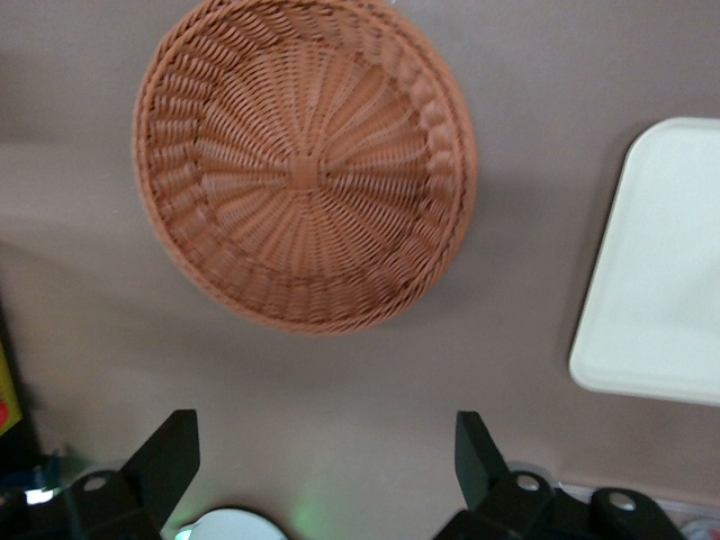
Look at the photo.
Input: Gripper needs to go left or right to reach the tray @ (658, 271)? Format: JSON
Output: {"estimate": "right"}
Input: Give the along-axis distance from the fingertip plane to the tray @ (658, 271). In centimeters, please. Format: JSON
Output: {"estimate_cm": 24.6}
